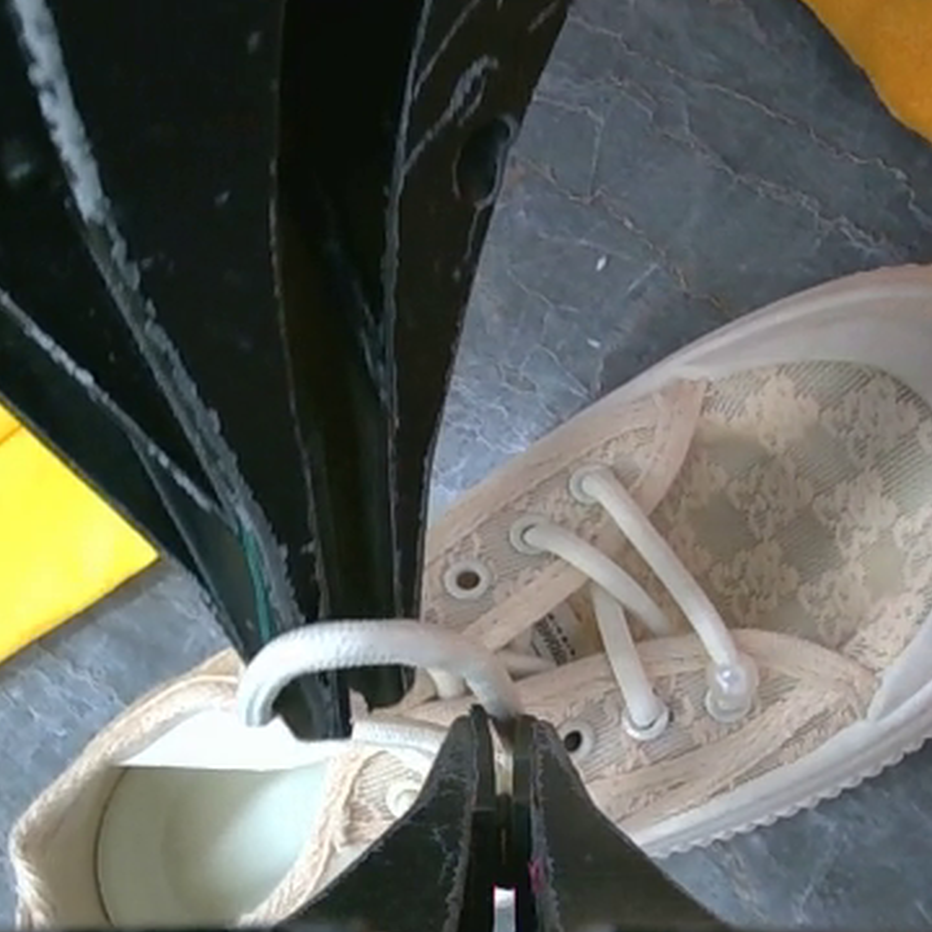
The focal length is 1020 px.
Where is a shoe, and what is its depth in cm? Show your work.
Pixel: (834, 511)
Edges: (463, 497), (679, 847)
Apparent size = sqrt((679 - 463)^2 + (847 - 497)^2) = 411 px
Real size: about 8.3 cm
Depth = focal length * real size / apparent size = 1020 * 8.3 / 411 = 20.6 cm
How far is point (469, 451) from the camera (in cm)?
26.4
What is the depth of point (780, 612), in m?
0.206
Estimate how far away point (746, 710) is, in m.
0.192
